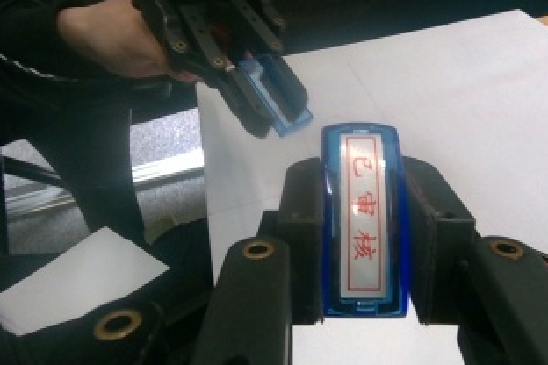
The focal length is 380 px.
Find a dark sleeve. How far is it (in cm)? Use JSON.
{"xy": [6, 21], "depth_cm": 28.2}
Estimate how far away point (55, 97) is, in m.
0.32
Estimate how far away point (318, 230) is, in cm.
7.4
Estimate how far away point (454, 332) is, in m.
0.25
